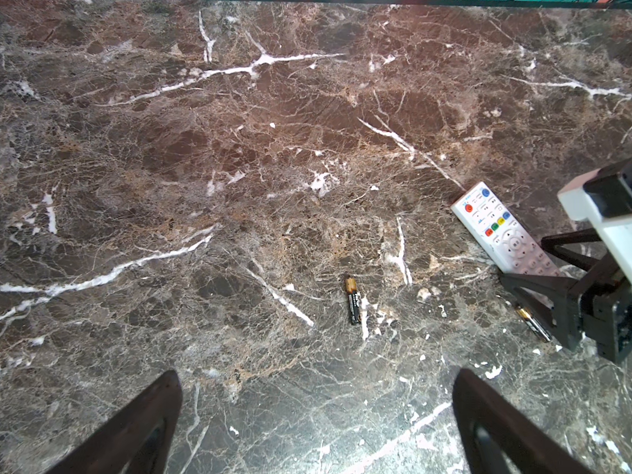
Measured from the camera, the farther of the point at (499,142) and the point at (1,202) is the point at (499,142).
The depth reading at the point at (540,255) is 12.2 inches.
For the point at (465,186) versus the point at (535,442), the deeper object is the point at (465,186).
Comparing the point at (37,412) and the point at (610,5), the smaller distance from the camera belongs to the point at (37,412).
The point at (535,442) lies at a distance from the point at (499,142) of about 15.2 inches.
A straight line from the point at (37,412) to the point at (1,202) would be 7.2 inches long.
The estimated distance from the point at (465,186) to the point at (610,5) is 18.1 inches.
